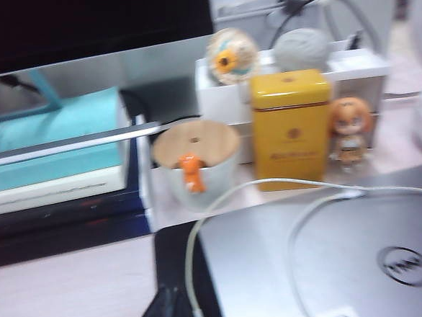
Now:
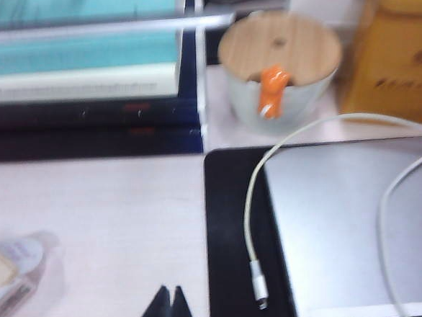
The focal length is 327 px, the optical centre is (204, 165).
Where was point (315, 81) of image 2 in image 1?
[221, 161]
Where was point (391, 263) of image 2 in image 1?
[301, 286]
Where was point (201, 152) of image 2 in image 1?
[149, 231]
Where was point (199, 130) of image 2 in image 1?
[144, 213]
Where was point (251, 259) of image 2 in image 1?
[194, 308]
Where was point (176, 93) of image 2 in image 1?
[123, 188]
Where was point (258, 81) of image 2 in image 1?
[181, 167]
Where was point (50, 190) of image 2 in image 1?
[18, 287]
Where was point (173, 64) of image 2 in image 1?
[119, 166]
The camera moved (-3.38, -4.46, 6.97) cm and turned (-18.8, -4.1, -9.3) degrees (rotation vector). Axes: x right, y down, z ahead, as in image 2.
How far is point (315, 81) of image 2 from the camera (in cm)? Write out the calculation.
Same point in image 1: (221, 161)
Lens distortion: small
Without the rotation = (221, 161) rotated by (18.8, 4.1, 9.3) degrees = (256, 54)
Parallax in x = 256 − 315 = -59 px
Pixels from centre = 256 − 204 = 52 px
Depth = (focal length × move right − pixels from centre × move ahead) ÷ parallax = (327 × (-3.38) − 52 × 6.97) ÷ (-59) = (-1105.26 − 362.44) ÷ (-59) = -1467.7 ÷ (-59) = 24.9 cm
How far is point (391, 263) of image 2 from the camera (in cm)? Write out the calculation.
Same point in image 1: (301, 286)
Lens distortion: small
Without the rotation = (301, 286) rotated by (18.8, 4.1, 9.3) degrees = (308, 190)
Parallax in x = 308 − 391 = -83 px
Pixels from centre = 308 − 204 = 104 px
Depth = (focal length × move right − pixels from centre × move ahead) ÷ parallax = (327 × (-3.38) − 104 × 6.97) ÷ (-83) = (-1105.26 − 724.88) ÷ (-83) = -1830.14 ÷ (-83) = 22.0 cm
